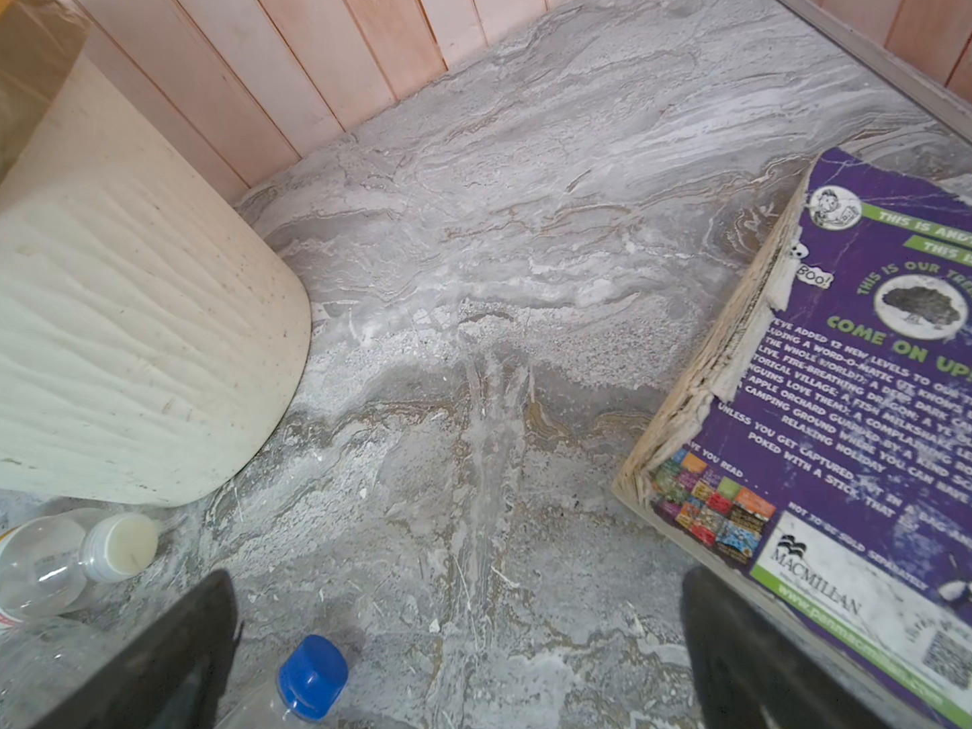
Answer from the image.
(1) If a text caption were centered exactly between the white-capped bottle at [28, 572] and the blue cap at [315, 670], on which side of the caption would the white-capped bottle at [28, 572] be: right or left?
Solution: Left
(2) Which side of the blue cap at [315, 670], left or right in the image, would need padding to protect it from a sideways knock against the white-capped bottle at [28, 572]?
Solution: Left
